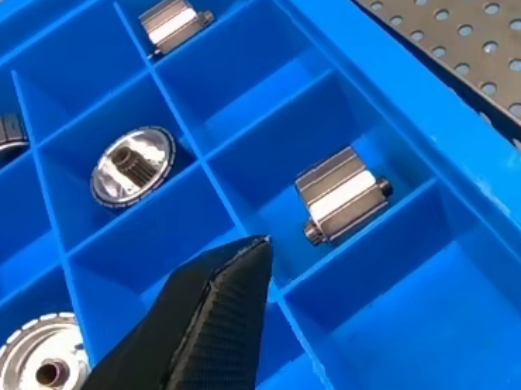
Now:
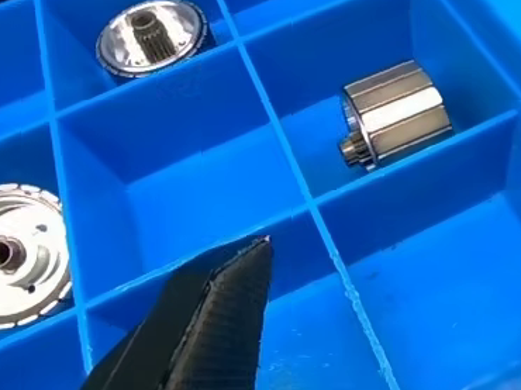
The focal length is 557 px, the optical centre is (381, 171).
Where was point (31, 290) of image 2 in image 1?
out of view
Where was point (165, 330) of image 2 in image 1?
on the gripper
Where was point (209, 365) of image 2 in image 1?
on the gripper
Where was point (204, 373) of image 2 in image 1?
on the gripper
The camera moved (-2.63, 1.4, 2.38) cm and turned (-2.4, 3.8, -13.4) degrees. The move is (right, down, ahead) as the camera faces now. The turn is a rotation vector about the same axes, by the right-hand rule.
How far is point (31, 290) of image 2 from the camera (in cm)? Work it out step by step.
In image 1: out of view, so can't triangulate
Estimated depth ≈ 15.0 cm
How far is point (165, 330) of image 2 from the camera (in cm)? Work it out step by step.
In image 1: it moves with the camera, so can't triangulate
Estimated depth ≈ 7.0 cm
